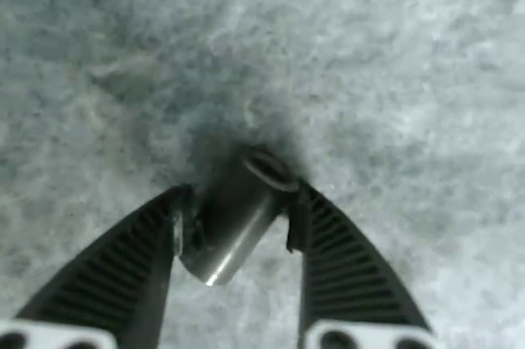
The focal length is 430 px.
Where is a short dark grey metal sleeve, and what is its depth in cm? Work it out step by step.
Position in the image: (256, 189)
Endpoints: (189, 271), (278, 160)
Size in the image = sqrt((278 - 189)**2 + (271 - 160)**2) = 142 px
Physical size ~ 3.7 cm
Depth = focal length * physical size / size in the image = 430 * 3.7 / 142 = 11.2 cm
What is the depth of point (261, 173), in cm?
10.5
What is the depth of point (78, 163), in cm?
11.9
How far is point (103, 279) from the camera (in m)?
0.088
